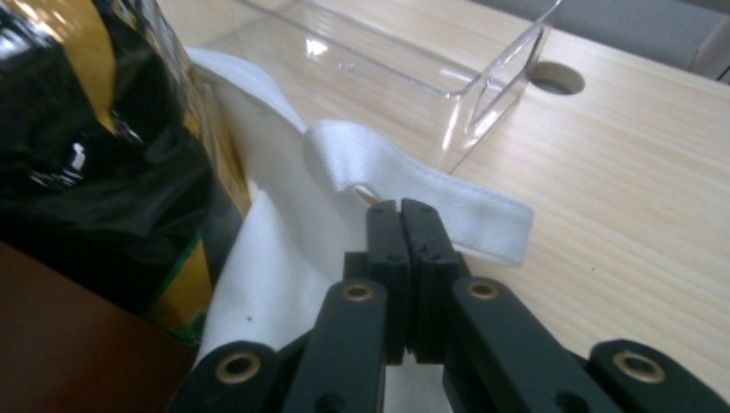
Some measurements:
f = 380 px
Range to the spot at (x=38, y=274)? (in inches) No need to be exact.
3
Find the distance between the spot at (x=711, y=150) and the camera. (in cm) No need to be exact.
27
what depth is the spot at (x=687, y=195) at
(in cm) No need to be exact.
24
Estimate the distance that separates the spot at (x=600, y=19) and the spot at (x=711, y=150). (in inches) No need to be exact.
70
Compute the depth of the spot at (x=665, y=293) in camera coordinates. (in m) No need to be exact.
0.20
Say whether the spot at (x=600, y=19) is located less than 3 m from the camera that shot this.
yes
